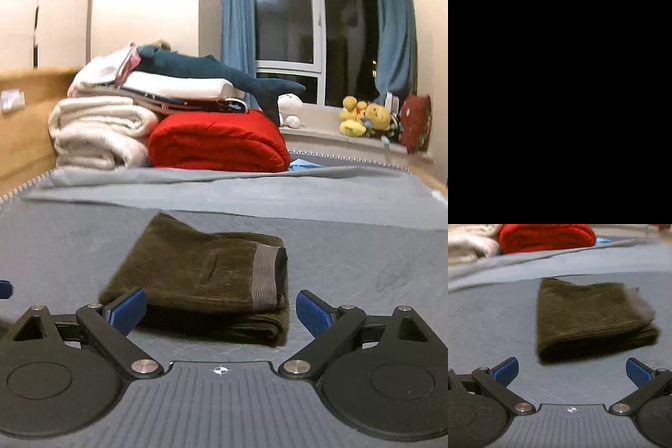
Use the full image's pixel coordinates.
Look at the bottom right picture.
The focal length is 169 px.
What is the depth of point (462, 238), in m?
0.78
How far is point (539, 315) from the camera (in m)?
0.42
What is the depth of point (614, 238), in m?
1.26
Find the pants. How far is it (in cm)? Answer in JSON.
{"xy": [591, 319], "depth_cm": 41.3}
